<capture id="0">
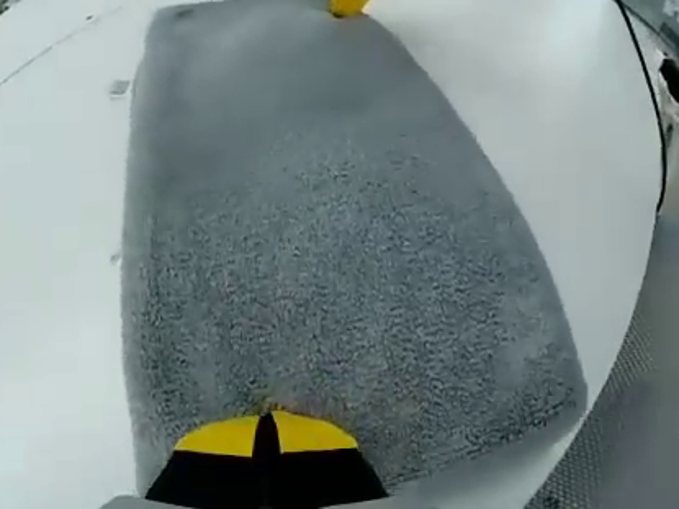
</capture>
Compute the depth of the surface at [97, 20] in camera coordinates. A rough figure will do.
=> 27cm.
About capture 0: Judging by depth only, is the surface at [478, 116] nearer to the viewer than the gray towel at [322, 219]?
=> No.
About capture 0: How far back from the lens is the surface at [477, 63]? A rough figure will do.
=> 24cm.
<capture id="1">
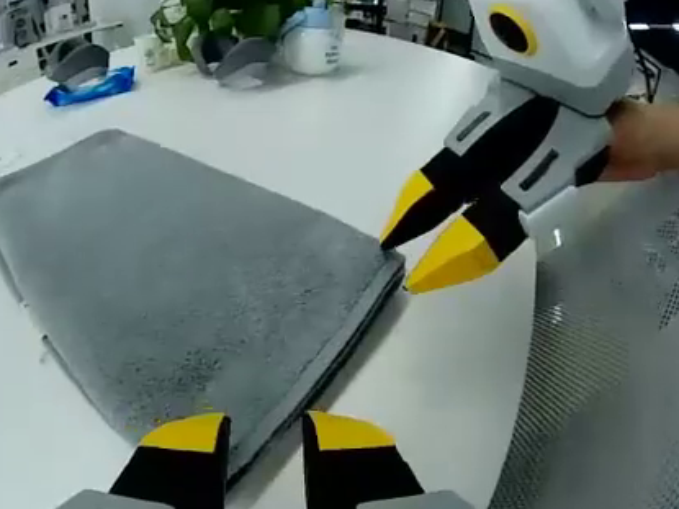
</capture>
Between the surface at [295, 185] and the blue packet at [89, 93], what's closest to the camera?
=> The surface at [295, 185].
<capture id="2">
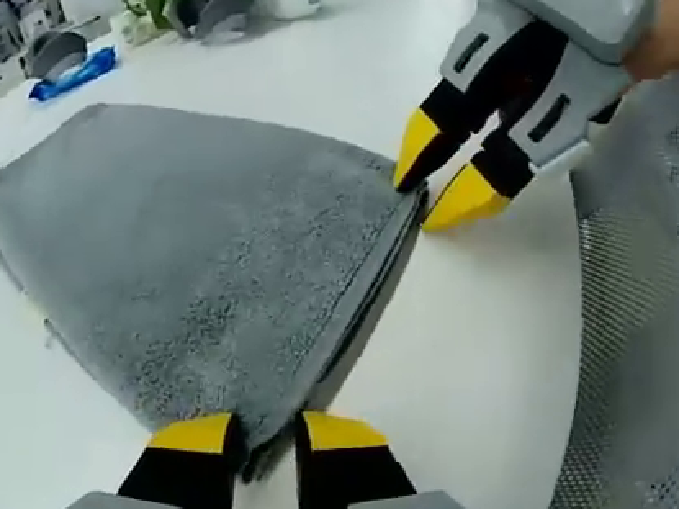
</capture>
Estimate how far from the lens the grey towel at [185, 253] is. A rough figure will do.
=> 16cm.
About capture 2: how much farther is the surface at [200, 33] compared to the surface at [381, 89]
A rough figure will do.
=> 13cm.
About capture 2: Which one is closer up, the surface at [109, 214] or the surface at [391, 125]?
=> The surface at [109, 214].
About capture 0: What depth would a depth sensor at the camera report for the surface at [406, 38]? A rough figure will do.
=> 25cm.
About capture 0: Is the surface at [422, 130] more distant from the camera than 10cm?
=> Yes.
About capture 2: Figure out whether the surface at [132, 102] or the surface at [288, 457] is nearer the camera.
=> The surface at [288, 457].
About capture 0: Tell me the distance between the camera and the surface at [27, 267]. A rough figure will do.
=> 13cm.
